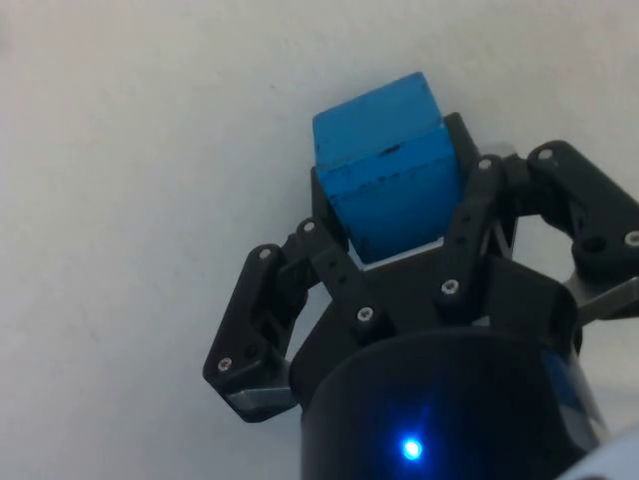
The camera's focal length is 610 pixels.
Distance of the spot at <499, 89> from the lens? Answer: 313 millimetres.
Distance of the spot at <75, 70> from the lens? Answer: 308 millimetres.
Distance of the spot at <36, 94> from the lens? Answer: 315 millimetres.
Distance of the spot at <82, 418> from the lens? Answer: 462 millimetres.
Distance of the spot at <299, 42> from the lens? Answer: 299 millimetres.
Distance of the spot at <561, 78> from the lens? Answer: 309 millimetres.
